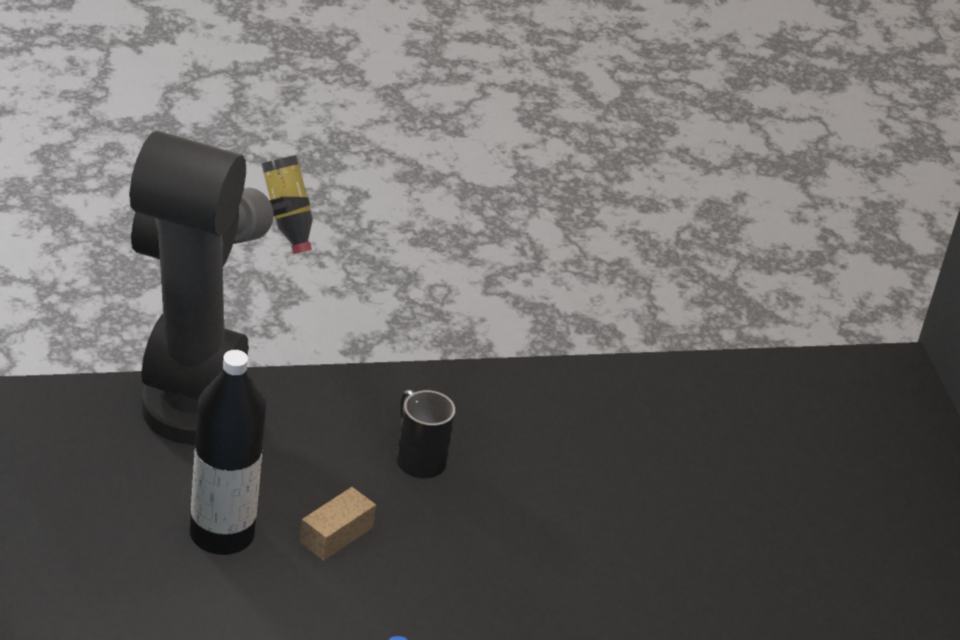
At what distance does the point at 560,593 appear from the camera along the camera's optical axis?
3.219 metres

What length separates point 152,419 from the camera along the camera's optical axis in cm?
334.8

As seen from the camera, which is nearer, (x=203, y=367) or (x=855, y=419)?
(x=203, y=367)

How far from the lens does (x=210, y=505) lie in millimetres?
3142

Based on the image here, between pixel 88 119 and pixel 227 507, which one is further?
pixel 88 119

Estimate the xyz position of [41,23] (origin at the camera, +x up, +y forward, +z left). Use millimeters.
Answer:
(700, 5636, 1035)

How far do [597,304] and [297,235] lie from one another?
157.4 centimetres

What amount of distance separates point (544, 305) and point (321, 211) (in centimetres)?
54.7

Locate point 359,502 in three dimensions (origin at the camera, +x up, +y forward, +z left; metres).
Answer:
(-0.248, 3.242, 0.164)

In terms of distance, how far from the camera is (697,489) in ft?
11.195

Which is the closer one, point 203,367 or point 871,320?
point 203,367

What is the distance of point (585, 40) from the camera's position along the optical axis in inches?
231.31

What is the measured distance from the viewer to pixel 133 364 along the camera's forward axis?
4749 millimetres

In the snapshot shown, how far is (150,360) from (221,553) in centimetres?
29.7

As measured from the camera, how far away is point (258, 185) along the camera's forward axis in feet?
17.238

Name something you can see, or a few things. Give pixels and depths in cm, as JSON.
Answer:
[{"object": "box", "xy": [337, 523], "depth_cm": 320.5}]

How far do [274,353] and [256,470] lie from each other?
170.7 centimetres

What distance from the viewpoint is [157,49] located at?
5.613m
